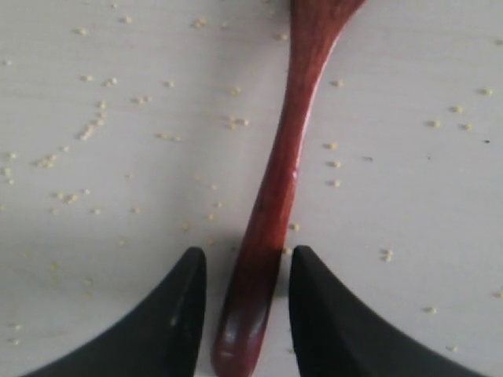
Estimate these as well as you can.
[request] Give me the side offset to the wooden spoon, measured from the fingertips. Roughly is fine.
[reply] right by 20 millimeters
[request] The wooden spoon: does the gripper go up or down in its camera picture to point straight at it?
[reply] up
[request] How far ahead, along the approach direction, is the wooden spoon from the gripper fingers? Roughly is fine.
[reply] 17 millimeters
